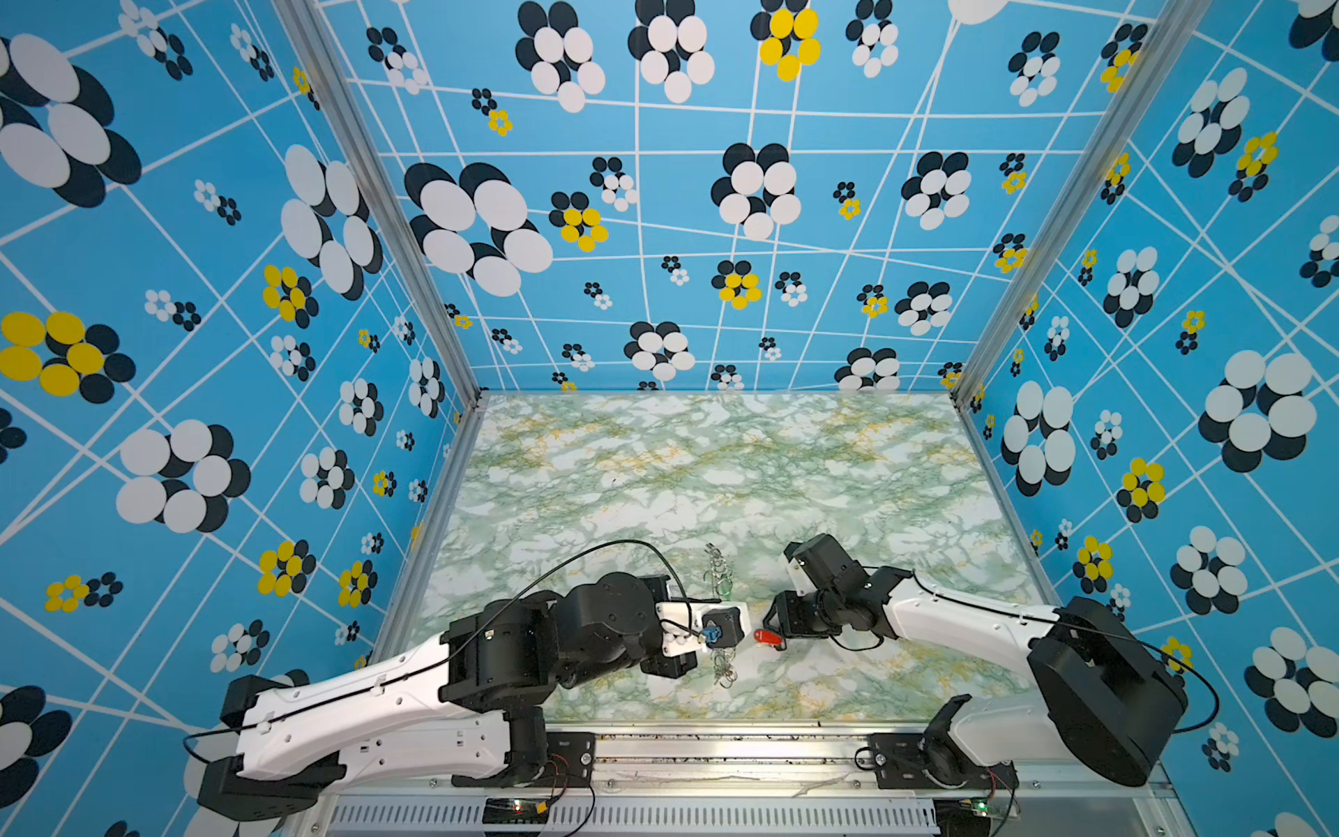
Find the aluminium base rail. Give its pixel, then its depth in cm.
(679, 780), 73.7 cm
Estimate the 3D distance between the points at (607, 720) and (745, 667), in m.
0.230
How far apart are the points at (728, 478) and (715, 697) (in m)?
0.423
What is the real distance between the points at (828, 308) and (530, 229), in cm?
61.5
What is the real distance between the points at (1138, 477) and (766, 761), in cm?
71.0
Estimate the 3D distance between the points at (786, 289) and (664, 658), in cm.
78.9
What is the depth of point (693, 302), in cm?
108.1
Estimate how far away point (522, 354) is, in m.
1.185
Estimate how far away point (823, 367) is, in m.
1.214
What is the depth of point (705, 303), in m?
1.080
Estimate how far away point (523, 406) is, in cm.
120.8
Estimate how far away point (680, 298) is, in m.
1.070
